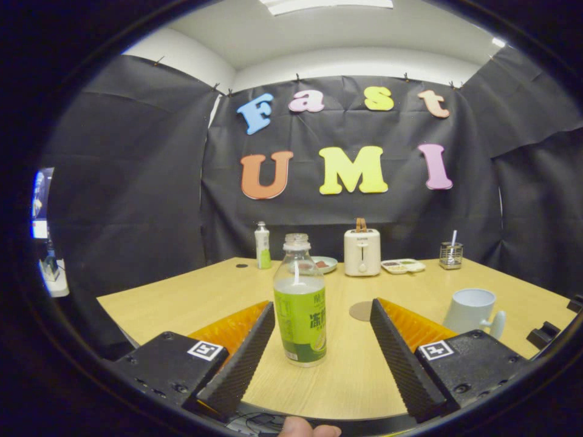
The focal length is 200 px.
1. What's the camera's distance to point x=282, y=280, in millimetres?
200
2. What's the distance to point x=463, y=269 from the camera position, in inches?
18.9
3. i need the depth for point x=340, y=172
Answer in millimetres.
948
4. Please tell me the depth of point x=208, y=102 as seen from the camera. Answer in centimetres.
110.8
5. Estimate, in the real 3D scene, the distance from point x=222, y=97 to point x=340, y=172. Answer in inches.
47.6
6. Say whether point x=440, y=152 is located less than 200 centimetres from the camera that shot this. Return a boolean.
true
